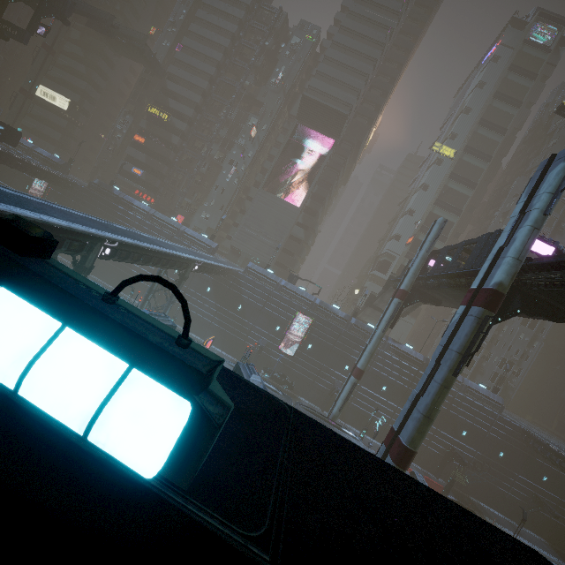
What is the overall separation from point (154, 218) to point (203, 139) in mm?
21197

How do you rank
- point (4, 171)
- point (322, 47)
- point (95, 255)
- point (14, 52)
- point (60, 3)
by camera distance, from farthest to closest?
point (14, 52)
point (322, 47)
point (4, 171)
point (60, 3)
point (95, 255)

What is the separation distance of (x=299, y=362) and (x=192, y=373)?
42.9 metres

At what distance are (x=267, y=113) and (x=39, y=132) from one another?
166ft

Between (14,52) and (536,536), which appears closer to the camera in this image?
(536,536)

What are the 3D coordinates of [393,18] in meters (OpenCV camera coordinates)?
(19.55, -46.49, 49.84)

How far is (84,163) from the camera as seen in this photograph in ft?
222

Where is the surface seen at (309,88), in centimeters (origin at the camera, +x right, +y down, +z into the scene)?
(489, -3518, 5128)

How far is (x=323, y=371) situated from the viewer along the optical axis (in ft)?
138

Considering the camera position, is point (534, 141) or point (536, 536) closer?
point (536, 536)

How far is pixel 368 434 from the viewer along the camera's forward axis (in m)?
41.1

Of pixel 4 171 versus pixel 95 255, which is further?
pixel 4 171

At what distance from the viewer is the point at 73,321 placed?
3.21 feet

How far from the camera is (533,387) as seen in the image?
63.5m

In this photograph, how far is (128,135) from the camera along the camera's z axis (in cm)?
5869

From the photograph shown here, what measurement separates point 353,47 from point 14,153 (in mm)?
55723

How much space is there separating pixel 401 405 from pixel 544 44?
243 ft

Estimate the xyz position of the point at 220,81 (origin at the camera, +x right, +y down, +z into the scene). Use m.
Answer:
(-12.34, -39.83, 56.03)

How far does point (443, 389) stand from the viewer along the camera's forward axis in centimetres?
1416

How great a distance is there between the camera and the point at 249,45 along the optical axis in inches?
2249

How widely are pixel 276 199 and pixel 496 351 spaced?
5099cm

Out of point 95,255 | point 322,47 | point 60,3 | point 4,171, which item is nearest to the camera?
point 95,255

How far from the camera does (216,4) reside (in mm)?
54875
